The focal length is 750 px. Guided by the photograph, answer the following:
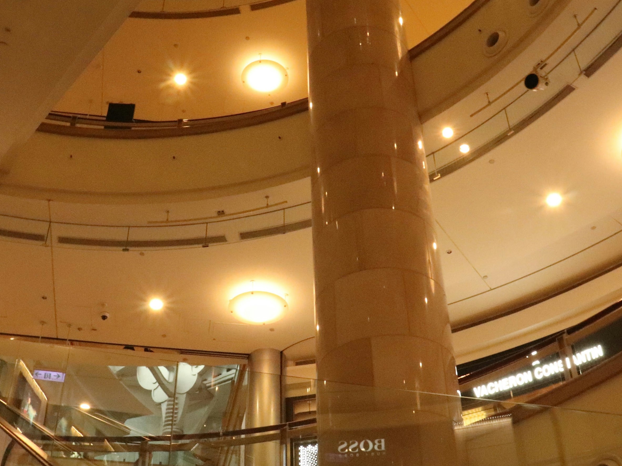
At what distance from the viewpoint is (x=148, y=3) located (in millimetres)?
14097

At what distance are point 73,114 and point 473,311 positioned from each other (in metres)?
6.80

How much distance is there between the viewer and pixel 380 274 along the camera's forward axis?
525 centimetres

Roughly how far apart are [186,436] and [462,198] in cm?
662

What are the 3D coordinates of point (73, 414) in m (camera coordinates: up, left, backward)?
(-1.06, 1.38, -4.36)

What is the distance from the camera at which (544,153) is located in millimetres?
8951

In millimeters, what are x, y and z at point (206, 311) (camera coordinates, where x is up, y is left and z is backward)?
(-1264, 1682, -12139)

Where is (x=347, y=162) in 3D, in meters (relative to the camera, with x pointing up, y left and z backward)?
(0.55, -0.29, -5.95)

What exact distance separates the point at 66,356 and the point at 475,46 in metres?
5.73

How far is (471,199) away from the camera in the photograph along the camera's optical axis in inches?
377

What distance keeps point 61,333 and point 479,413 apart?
10.5 metres

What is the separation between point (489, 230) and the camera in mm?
10149

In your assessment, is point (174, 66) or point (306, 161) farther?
point (174, 66)

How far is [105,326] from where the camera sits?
12.5 metres

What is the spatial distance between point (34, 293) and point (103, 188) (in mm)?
2580

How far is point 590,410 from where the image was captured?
3.32 meters

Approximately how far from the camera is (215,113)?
1479 cm

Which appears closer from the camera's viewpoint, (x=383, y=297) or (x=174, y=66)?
(x=383, y=297)

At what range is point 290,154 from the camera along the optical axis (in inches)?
388

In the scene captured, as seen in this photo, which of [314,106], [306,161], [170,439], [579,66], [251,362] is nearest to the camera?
[170,439]

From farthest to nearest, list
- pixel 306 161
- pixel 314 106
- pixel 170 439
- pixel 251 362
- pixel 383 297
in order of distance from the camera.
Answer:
pixel 251 362 > pixel 306 161 > pixel 314 106 > pixel 383 297 > pixel 170 439

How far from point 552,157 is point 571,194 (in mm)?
814

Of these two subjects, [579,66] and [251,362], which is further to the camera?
[251,362]
